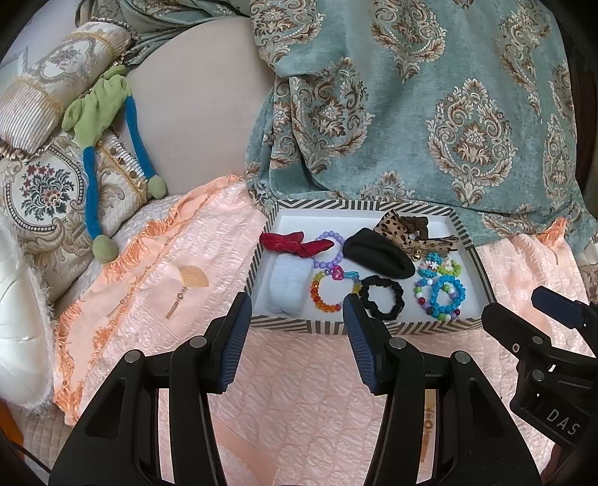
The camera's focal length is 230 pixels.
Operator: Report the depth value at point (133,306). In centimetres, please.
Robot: 29.3 cm
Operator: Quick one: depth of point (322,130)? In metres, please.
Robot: 0.413 m
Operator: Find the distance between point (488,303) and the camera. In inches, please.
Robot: 8.8 in
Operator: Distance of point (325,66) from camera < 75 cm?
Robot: Yes
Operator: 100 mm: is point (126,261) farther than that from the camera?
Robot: Yes
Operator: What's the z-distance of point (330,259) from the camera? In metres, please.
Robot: 0.339 m
